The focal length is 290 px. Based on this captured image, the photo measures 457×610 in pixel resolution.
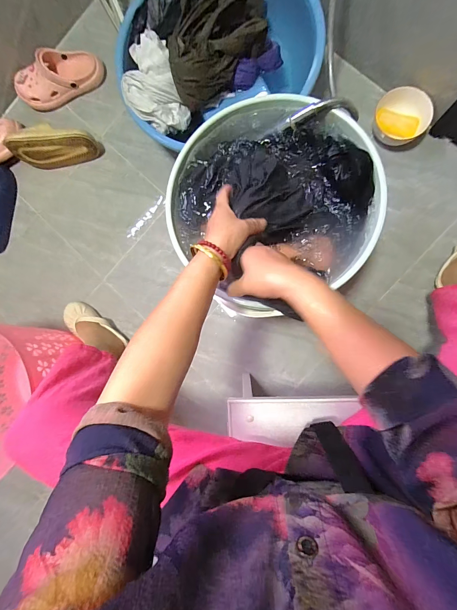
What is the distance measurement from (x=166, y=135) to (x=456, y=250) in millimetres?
766

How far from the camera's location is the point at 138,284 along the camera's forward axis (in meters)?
0.900

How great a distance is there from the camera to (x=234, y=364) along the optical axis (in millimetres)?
792

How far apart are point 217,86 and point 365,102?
1.272 feet

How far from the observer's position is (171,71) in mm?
638

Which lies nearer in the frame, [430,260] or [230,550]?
[230,550]

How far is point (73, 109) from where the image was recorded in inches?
36.56

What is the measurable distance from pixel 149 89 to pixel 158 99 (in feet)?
0.089

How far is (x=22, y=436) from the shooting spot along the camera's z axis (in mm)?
423

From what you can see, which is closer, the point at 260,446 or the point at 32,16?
the point at 260,446

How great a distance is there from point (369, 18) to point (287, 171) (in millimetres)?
505

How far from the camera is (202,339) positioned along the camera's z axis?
0.782 meters

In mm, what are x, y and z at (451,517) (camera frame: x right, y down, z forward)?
(164, 157, 214)

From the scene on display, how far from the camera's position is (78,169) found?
2.921ft

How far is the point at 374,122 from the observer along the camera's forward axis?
2.416 feet

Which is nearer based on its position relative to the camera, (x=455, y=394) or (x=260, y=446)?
(x=455, y=394)

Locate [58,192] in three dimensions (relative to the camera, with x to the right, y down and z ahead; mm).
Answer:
(-531, -350, 904)

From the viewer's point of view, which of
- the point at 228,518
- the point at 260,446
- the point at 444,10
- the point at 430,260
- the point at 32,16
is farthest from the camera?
the point at 32,16

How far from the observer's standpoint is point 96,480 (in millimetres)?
215

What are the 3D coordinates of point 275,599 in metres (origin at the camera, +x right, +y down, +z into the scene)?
(0.030, 0.192, 0.189)

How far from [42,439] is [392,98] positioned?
1027 mm

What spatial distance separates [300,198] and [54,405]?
0.517m

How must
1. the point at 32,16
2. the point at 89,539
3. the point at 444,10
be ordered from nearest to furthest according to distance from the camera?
the point at 89,539 < the point at 444,10 < the point at 32,16
